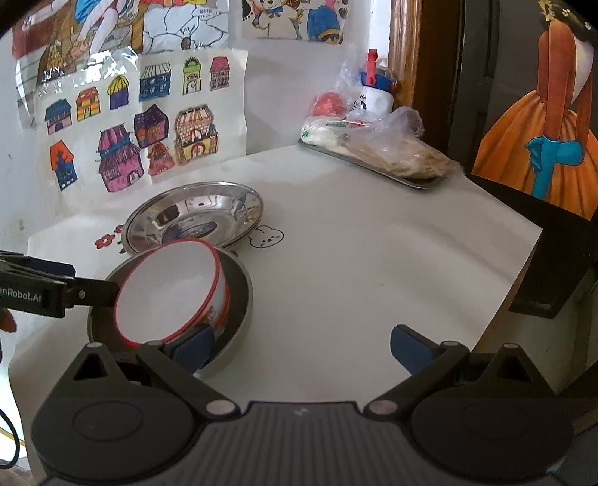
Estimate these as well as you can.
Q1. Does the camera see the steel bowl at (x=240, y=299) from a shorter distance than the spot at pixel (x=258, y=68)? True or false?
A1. true

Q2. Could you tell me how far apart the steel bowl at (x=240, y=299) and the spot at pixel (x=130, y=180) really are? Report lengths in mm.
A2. around 382 millimeters

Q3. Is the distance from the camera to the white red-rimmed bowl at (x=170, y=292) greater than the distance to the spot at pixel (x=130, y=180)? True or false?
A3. false

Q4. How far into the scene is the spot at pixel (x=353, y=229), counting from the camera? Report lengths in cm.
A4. around 33.4 centimeters

